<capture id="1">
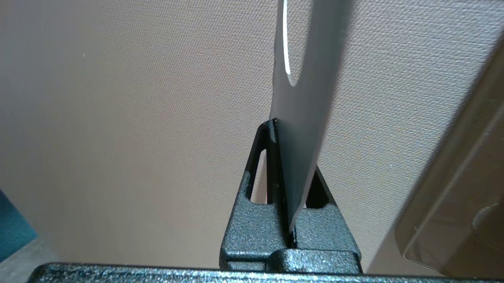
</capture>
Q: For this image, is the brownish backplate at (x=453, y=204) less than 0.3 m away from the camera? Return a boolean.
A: True
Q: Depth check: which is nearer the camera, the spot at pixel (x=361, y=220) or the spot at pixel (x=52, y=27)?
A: Looks like the spot at pixel (x=361, y=220).
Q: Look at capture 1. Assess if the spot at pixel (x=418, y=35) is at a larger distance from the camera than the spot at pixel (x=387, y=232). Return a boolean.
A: False
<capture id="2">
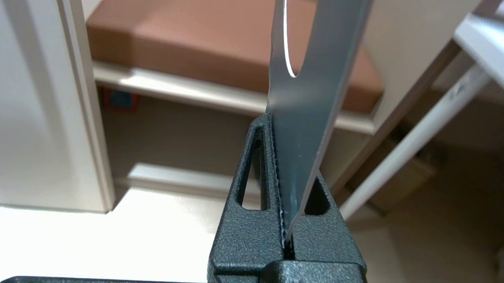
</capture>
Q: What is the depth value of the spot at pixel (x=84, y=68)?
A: Looks like 0.497 m.
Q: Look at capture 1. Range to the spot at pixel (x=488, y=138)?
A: Roughly 0.104 m from the viewpoint.
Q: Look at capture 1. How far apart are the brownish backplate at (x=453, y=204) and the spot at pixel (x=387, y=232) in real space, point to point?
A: Straight line: 0.060 m.
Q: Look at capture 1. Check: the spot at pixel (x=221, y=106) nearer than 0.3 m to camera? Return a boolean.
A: True
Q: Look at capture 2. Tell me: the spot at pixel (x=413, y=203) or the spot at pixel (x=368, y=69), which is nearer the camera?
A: The spot at pixel (x=368, y=69) is the nearer one.
